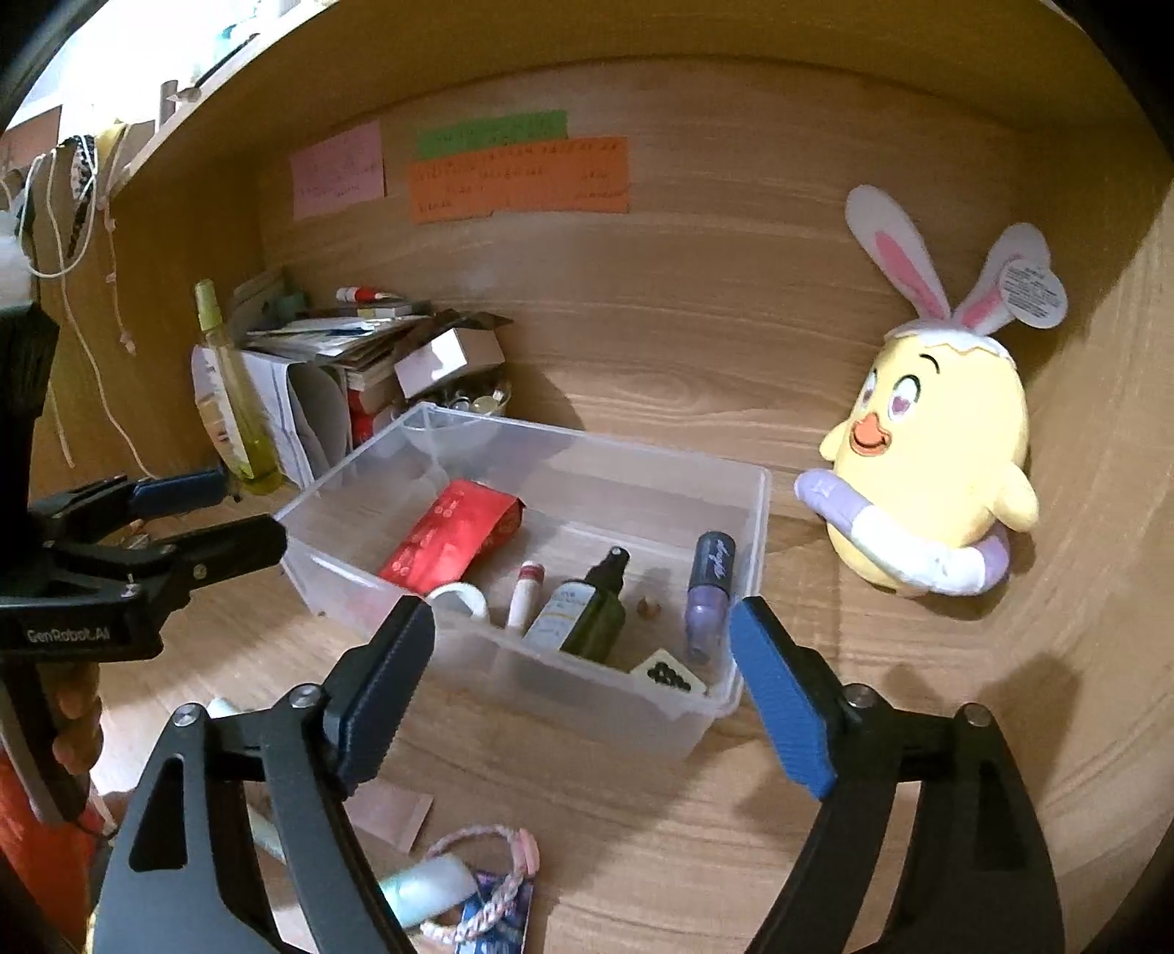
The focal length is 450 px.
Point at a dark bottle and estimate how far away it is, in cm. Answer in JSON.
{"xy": [580, 621], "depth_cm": 21.2}
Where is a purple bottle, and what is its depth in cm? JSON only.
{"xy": [711, 577], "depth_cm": 25.3}
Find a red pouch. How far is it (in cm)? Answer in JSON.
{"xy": [470, 518], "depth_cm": 30.1}
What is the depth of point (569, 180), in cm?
30.4
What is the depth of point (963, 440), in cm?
17.9
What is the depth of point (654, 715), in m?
0.164
